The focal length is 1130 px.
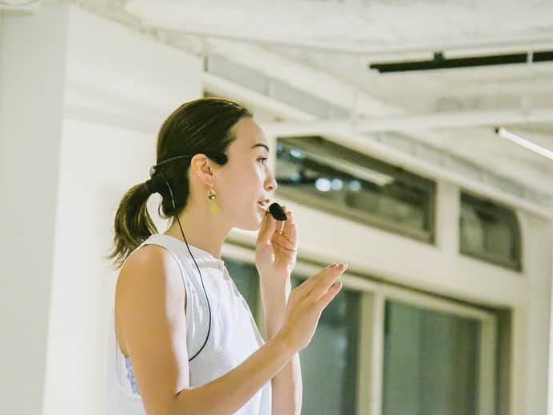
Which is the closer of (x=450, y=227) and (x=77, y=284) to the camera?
(x=77, y=284)

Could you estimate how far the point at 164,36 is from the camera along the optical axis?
4.16 metres

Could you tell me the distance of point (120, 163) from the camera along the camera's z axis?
12.7 feet

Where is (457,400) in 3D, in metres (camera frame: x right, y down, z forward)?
(1.16, 1.24, 7.29)

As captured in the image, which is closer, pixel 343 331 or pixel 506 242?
pixel 343 331

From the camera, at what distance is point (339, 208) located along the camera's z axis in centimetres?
564

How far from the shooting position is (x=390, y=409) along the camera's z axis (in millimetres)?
6506

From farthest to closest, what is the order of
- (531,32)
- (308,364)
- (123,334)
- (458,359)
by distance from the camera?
(458,359) > (308,364) > (531,32) > (123,334)

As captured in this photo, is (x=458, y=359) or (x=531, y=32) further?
(x=458, y=359)

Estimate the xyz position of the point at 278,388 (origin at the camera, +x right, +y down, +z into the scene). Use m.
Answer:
(0.00, 0.29, 1.81)

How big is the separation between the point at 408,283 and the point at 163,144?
188 inches

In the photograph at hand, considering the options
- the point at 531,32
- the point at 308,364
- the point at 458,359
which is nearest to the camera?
the point at 531,32

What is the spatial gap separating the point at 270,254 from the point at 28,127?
204 centimetres

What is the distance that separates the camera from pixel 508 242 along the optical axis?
7.50 metres

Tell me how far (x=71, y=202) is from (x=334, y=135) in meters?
2.24

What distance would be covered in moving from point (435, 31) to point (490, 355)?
4.17 m

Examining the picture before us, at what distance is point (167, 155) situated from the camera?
5.77 feet

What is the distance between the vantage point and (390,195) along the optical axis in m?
6.28

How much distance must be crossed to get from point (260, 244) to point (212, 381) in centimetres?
40

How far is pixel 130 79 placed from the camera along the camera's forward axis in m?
3.92

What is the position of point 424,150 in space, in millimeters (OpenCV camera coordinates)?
(796, -306, 6078)

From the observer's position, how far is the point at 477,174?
21.6ft

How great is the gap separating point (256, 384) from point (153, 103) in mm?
2701
